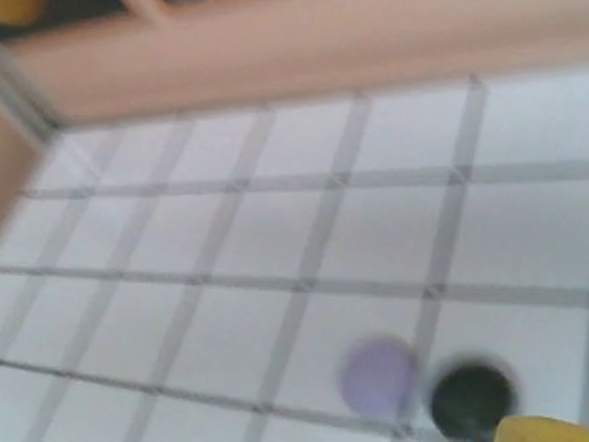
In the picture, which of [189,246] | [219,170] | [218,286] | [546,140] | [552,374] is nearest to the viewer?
[552,374]

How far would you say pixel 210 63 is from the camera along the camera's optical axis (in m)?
0.76

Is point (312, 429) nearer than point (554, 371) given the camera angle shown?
No

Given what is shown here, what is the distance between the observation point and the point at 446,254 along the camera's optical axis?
0.54 metres

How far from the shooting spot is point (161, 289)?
0.64m

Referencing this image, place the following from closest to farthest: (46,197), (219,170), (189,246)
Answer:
(189,246), (219,170), (46,197)

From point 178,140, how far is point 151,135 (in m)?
0.04

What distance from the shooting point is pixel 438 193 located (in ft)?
1.89

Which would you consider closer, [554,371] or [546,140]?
[554,371]

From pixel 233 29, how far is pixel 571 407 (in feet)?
1.45

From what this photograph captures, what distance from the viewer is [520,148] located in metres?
0.57

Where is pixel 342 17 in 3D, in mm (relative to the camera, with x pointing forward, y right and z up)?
(659, 41, 178)

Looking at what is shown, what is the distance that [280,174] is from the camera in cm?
66.2

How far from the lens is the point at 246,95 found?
0.76m

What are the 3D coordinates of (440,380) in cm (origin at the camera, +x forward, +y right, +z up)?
(46.8, 8.5, -9.5)

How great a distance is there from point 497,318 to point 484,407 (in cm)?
7.0

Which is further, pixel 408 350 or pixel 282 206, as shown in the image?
pixel 282 206

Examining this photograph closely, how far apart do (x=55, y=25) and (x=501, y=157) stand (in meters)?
0.49

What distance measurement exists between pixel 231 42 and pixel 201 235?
19.9 centimetres

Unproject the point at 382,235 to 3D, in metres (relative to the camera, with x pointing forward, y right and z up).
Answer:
(0.575, 0.064, -0.010)

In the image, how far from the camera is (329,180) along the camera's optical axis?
24.90 inches

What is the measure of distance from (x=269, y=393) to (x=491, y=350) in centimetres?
15.1

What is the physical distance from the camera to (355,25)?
0.66 metres
